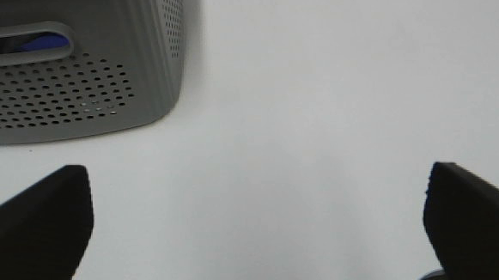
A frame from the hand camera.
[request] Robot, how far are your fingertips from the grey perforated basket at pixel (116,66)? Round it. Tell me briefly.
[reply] My estimate: 27 cm.
